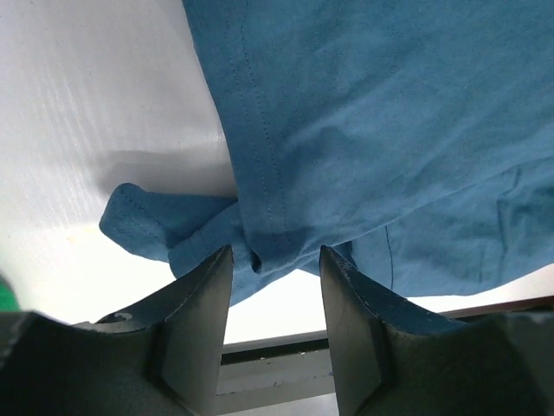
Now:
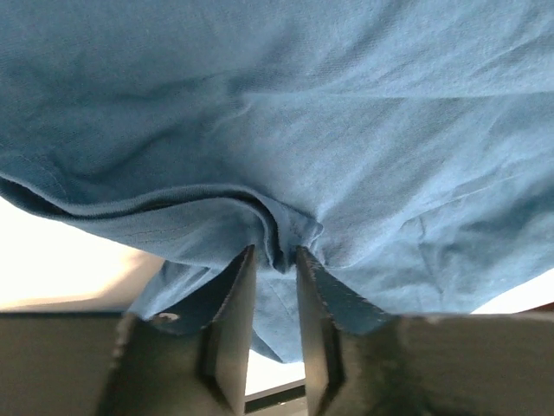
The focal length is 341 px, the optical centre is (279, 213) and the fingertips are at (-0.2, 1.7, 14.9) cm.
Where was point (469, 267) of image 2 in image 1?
[535, 229]
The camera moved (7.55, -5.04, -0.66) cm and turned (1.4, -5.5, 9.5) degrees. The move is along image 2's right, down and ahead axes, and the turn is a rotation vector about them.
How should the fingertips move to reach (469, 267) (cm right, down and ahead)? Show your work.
In image 1: (535, 229)
Lens distortion: small
Without the rotation = (535, 229) rotated by (-1.4, 5.5, -9.5) degrees = (590, 190)
Parallax in x = 590 - 469 = 121 px
Pixels from centre = 590 - 279 = 311 px
Depth = (focal length × move right - pixels from centre × move ahead) / parallax = (341 × 7.55 - 311 × (-0.66)) / 121 = (2574.55 - (-205.26)) / 121 = 2779.81 / 121 = 23.0 cm
Right of the camera ≈ 13.0 cm
Down from the camera ≈ 3.7 cm
From the fingertips = (right, down, depth) - fingertips = (13.0, 3.7, 23.0) - (-0.2, 1.7, 14.9) = (13.2, 2.0, 8.1) cm
Between the fingers? no
